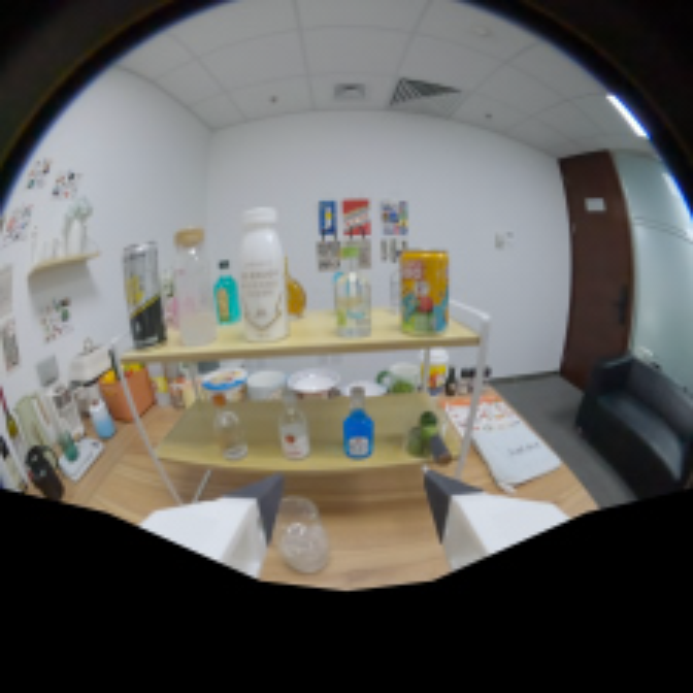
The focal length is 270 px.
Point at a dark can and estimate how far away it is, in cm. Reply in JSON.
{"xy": [143, 295], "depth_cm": 26.6}
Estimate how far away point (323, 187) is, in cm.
180.8
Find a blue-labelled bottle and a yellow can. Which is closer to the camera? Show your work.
Blue-labelled bottle: pixel (357, 428), depth ≈ 33.1 cm
Yellow can: pixel (422, 292), depth ≈ 26.7 cm
Comparison: 26.7 < 33.1
Closer: yellow can
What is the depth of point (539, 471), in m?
0.410
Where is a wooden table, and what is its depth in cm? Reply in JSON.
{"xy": [388, 542], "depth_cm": 34.8}
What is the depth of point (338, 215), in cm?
188.6
